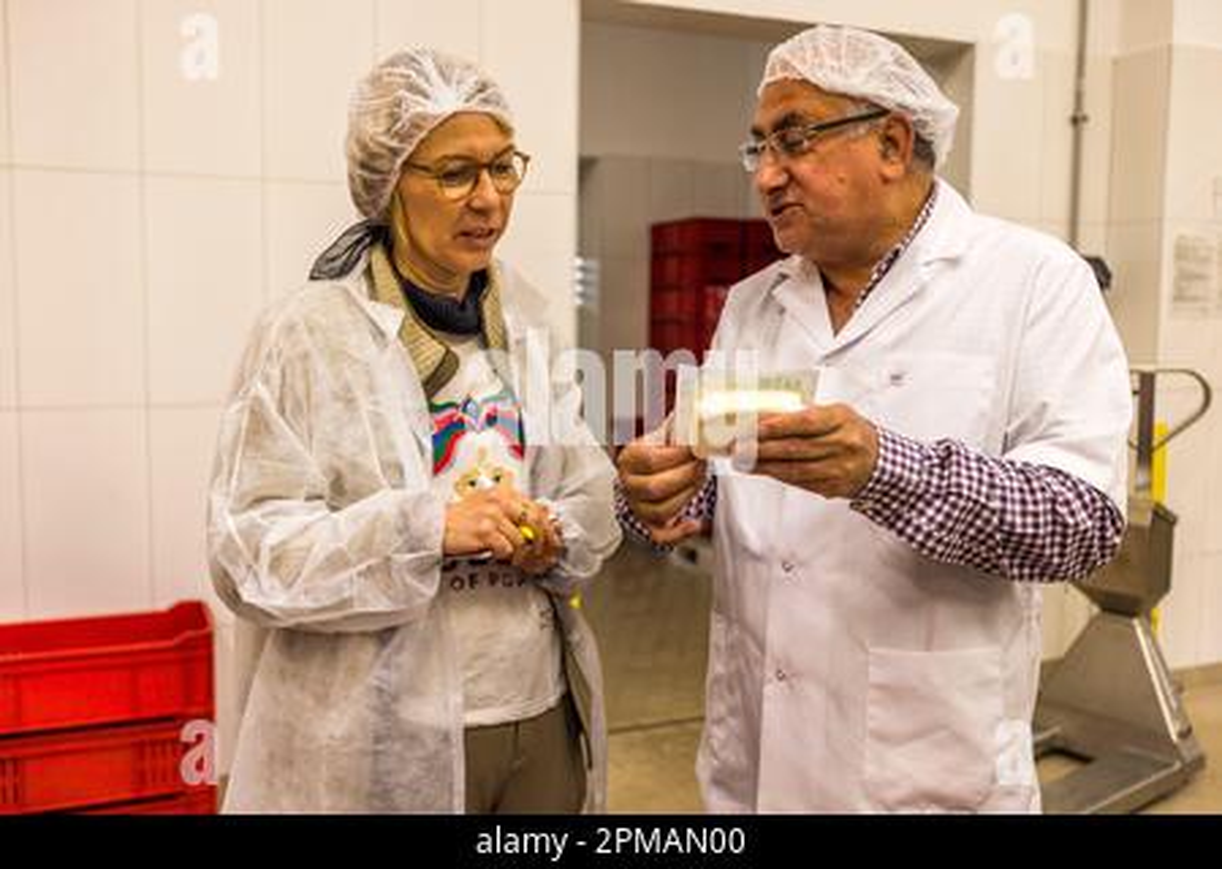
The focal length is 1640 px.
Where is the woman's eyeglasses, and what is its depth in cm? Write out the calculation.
Pixel: (471, 175)
Edges: (405, 167), (525, 169)
Span in the image = sqrt((525 - 405)**2 + (169 - 167)**2) = 120 px
True span ~ 13.4 cm
Distance from the camera = focal length * true span / span in the image = 1640 * 13.4 / 120 = 183.1 cm
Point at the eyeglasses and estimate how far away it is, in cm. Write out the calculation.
Pixel: (797, 139)
Edges: (742, 158), (886, 109)
Span in the image = sqrt((886 - 742)**2 + (158 - 109)**2) = 152 px
True span ~ 16.9 cm
Distance from the camera = focal length * true span / span in the image = 1640 * 16.9 / 152 = 182.3 cm
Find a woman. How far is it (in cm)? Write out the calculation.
Pixel: (411, 495)
Edges: (411, 810), (422, 50)
Span in the image = sqrt((422 - 411)**2 + (810 - 50)**2) = 760 px
True span ~ 83.4 cm
Distance from the camera = focal length * true span / span in the image = 1640 * 83.4 / 760 = 180.0 cm
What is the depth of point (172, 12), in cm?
252.2
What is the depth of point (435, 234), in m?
1.832
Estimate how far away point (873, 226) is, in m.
1.843
